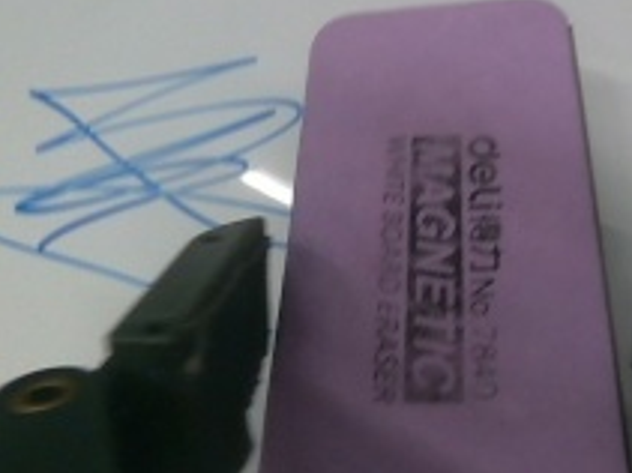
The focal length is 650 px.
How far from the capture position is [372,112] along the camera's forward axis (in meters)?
0.096

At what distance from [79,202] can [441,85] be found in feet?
0.334

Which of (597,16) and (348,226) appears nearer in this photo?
(348,226)

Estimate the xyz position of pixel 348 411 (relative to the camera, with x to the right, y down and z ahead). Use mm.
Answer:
(4, 21, 80)

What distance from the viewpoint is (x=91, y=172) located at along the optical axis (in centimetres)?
16.6

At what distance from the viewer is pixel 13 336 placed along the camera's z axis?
0.492ft

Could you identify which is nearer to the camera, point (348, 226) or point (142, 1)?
point (348, 226)

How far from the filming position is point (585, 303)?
7.8cm

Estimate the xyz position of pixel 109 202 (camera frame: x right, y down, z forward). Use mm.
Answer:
(-48, -8, 161)

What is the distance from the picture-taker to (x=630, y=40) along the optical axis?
0.145m

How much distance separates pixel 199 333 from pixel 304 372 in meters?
0.017

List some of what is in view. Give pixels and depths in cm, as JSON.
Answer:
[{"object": "blue marker scribble", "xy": [118, 166], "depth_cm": 16.5}]

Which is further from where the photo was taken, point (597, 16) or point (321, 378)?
point (597, 16)

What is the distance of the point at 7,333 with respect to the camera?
151 millimetres

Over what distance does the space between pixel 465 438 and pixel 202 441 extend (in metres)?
0.030

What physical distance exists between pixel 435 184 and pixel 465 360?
0.025 metres

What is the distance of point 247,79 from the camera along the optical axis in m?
0.169

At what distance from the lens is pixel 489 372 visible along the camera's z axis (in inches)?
3.03
